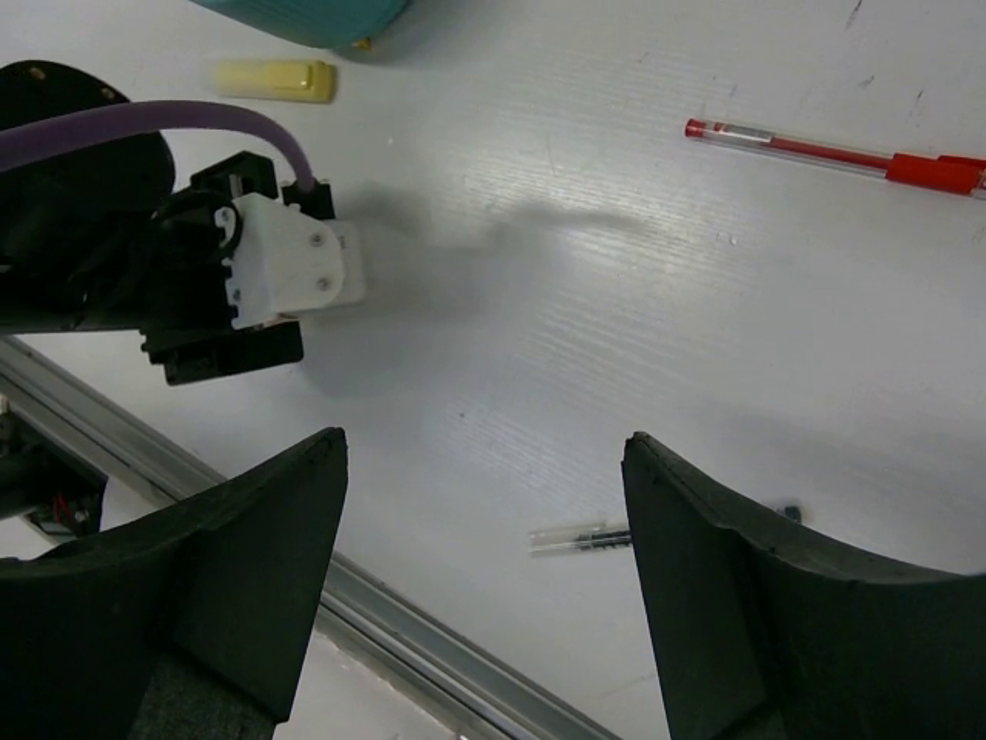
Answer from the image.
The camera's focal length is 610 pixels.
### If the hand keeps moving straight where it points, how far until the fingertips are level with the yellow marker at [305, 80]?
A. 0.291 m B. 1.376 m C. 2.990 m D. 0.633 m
A

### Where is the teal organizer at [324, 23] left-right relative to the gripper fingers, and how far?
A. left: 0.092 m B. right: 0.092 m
A

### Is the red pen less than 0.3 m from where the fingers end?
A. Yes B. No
A

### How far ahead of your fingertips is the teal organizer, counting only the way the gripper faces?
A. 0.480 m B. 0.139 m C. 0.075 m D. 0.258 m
D

